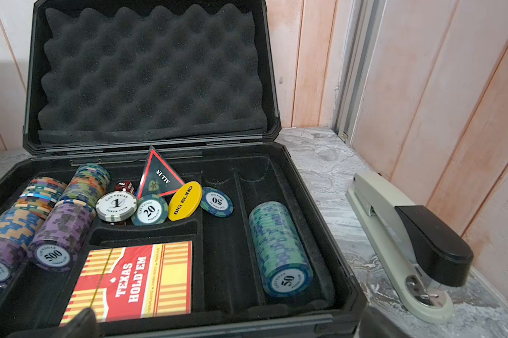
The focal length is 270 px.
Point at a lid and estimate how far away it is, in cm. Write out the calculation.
Location: (152, 68)
Edge pixels: (29, 76), (272, 65)
Size in pixels = √((272 - 29)² + (76 - 65)²) = 243 px
Real size ≈ 33.0 cm
Depth = focal length × real size / size in pixels = 270 × 33.0 / 243 = 36.7 cm
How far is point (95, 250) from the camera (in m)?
0.243
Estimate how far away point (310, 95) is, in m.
0.499
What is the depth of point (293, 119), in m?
0.518
